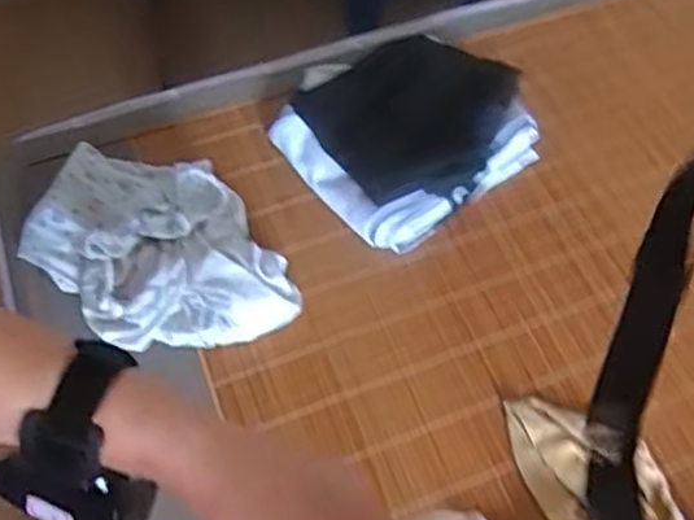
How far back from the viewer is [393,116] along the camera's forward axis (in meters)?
0.896

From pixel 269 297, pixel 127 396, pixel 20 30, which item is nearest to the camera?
pixel 127 396

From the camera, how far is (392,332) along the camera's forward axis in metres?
0.860

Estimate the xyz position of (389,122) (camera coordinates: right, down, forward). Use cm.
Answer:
(4.8, -15.7, 89.5)

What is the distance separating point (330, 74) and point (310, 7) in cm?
101.7

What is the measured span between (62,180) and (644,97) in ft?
2.509

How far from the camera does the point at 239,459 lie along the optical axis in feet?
1.139

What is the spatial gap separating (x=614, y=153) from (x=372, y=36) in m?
0.352

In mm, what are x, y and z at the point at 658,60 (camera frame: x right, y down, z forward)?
(435, -280, 1108)

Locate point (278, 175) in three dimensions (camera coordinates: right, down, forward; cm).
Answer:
(-8.3, -10.2, 95.2)

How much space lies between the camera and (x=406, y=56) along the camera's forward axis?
3.120 feet

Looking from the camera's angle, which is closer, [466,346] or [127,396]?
[127,396]

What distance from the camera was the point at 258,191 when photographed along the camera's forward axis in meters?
0.942

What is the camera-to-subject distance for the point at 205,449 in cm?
34.7

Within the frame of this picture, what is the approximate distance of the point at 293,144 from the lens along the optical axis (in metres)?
0.934

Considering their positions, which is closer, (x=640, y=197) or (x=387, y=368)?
(x=387, y=368)

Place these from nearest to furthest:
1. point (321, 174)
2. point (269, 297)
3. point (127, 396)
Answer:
point (127, 396) → point (269, 297) → point (321, 174)

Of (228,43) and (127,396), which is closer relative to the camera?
(127,396)

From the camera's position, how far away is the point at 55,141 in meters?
0.971

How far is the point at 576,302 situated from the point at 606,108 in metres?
0.332

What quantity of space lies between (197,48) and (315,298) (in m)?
1.278

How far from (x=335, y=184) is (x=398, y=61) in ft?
0.559

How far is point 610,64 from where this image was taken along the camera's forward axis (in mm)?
1097
